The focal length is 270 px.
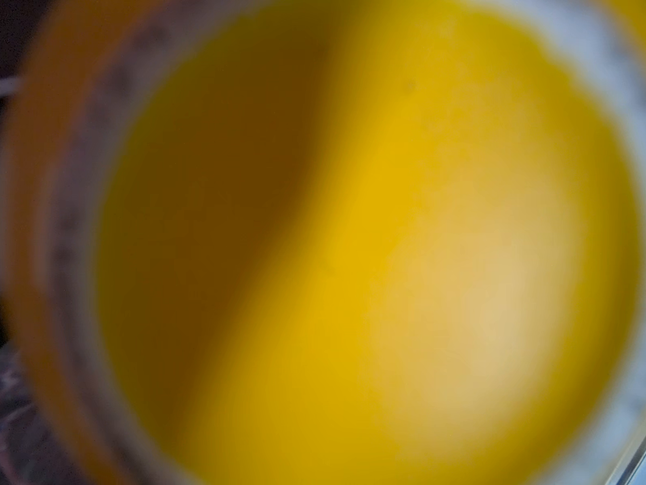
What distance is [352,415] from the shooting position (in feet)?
0.249

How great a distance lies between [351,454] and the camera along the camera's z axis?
2.53 inches

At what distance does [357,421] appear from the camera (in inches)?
3.11

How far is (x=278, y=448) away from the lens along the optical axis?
65 mm

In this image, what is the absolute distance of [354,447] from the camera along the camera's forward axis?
0.066 meters

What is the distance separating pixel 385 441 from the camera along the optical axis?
7.7 cm
